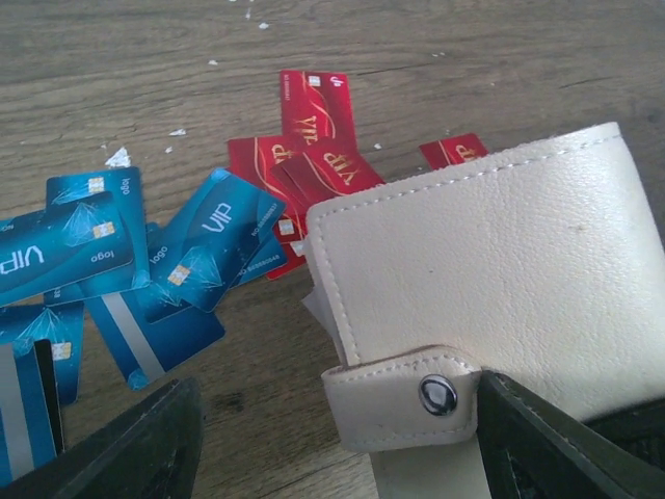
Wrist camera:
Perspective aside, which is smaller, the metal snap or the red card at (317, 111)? the metal snap
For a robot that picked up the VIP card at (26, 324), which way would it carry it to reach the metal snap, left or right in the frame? right
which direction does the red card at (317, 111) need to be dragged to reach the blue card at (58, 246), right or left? left
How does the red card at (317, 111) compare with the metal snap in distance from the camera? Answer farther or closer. farther
